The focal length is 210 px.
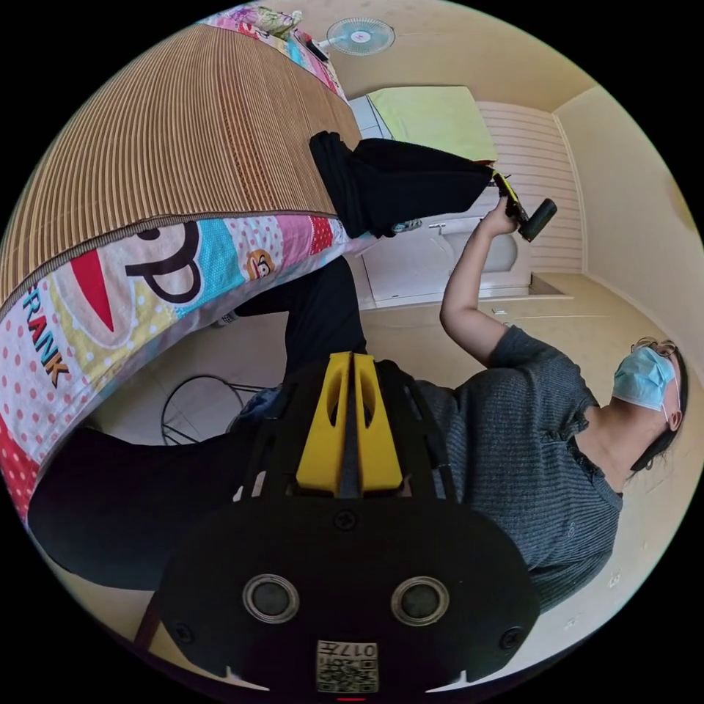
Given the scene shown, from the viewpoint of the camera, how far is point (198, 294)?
0.18 m

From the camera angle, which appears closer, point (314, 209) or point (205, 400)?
point (314, 209)

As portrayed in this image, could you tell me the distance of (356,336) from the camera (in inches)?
20.26

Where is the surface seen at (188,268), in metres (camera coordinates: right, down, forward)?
(-0.179, -0.096, 0.165)

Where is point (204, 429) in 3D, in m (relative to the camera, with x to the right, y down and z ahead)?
(-0.603, 0.279, 0.666)

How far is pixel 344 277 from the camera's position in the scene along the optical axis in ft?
1.73

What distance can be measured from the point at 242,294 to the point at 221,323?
0.53 m

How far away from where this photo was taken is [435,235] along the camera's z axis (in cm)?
173.7

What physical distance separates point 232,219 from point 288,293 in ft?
0.96

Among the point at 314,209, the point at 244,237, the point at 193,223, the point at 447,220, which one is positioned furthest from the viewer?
the point at 447,220

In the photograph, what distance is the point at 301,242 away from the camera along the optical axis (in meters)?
0.35

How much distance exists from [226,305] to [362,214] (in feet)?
1.52

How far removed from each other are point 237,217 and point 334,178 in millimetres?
372

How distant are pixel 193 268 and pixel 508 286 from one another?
8.336ft

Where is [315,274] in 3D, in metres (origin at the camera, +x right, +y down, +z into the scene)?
(-0.099, -0.211, 0.486)

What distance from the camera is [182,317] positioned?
0.554ft

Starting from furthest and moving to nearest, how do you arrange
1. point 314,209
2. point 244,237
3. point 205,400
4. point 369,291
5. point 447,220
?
point 369,291 > point 447,220 > point 205,400 > point 314,209 > point 244,237

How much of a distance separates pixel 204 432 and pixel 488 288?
2608 mm

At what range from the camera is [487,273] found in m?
1.80

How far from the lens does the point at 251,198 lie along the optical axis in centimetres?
23.5

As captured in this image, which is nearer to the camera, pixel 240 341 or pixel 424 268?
pixel 240 341

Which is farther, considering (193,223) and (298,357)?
(298,357)

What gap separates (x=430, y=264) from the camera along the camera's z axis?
1.94m
